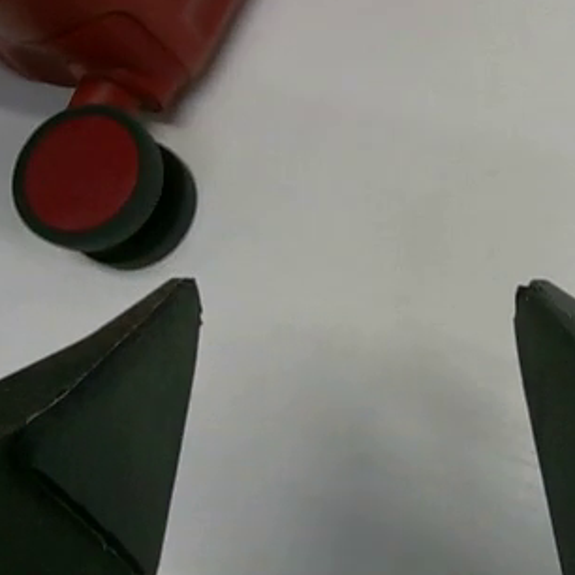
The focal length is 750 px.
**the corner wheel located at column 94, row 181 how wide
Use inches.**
Approximately 2.7in.

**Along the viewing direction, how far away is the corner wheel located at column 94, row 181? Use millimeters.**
It's roughly 267mm from the lens.

